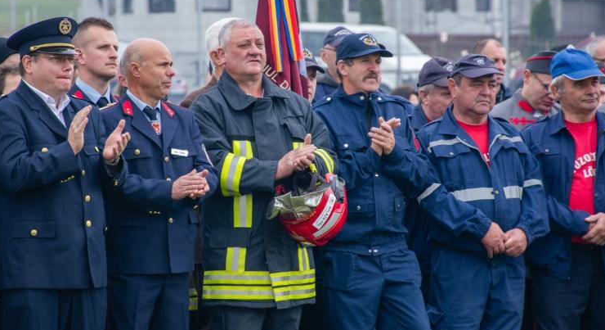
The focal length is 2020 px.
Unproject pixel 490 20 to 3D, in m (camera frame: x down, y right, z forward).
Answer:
(-2.86, 3.75, 40.11)

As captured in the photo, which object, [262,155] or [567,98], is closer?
[262,155]

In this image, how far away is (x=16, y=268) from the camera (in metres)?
10.2

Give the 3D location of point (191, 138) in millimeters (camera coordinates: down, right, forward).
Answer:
(-151, -639, 11622)

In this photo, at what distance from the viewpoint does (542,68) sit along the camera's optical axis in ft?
53.1

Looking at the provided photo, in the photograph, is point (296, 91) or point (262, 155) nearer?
point (262, 155)

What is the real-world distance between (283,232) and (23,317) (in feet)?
6.88

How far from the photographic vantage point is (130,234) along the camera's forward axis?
439 inches

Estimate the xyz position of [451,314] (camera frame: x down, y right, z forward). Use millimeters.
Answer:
(953, 956, 12909)

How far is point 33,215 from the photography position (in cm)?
1032

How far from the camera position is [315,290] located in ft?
42.2

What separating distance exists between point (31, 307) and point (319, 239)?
2092mm

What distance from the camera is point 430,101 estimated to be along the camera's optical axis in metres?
15.5

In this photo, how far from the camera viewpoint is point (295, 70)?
14.1 metres

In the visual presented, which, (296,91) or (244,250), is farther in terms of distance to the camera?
(296,91)

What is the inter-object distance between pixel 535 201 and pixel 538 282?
90 cm

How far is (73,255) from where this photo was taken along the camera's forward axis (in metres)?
10.4

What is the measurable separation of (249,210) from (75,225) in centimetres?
154

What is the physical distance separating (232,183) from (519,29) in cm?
2561

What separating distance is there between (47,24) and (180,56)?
78.9 feet

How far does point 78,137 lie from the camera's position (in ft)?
33.6
